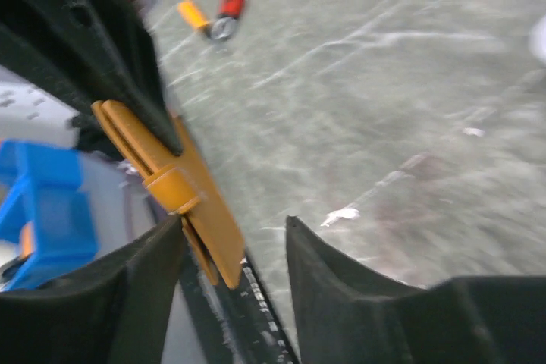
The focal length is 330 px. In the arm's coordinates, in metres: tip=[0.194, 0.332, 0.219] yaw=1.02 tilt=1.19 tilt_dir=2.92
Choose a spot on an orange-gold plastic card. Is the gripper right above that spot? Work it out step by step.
Orange-gold plastic card: at (177, 178)
Where the gripper would land: (377, 235)
Offset right in the image ~ -0.014 m
Offset up in the image ~ 0.019 m
Image right, in the arm's axes = (cos(yaw), sin(yaw)) = (cos(1.02), sin(1.02)) = (0.523, 0.852)
Image up, in the arm's axes = (-sin(yaw), cos(yaw)) = (-0.852, 0.523)
Move = offset right * image right + offset up * image up = -0.014 * (0.523, 0.852) + 0.019 * (-0.852, 0.523) = (-0.024, -0.002) m
New position = tip + move = (0.194, 0.332) + (-0.024, -0.002) = (0.170, 0.330) m
Length of the move = sqrt((-0.024)**2 + (-0.002)**2) = 0.024 m
Lined up (within 0.02 m)? 0.024 >= 0.02, so no
